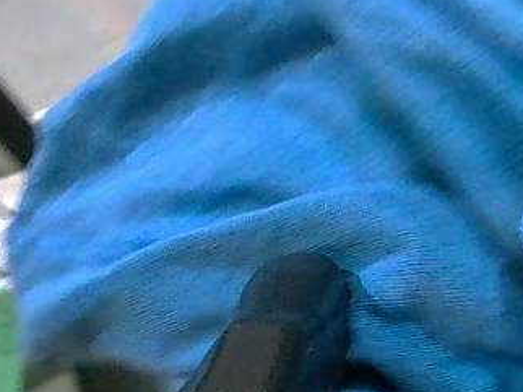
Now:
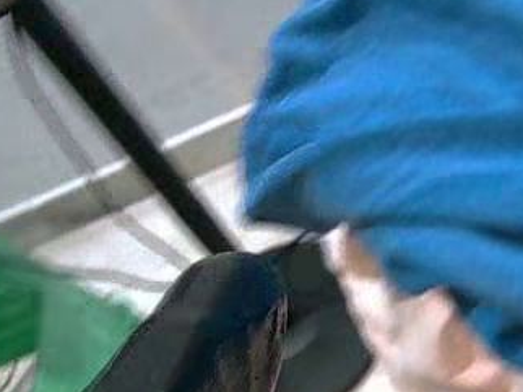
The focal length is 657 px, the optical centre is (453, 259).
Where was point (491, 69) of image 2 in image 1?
hidden
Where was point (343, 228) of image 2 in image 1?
out of view
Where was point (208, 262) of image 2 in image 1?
on the gripper
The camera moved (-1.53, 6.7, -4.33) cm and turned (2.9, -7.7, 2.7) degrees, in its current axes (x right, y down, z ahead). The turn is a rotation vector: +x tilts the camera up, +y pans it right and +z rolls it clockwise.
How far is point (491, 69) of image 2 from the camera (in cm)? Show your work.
In image 1: hidden, so can't triangulate
Depth ≈ 16.7 cm
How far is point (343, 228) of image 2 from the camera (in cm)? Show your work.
In image 1: out of view, so can't triangulate
Depth ≈ 18.4 cm
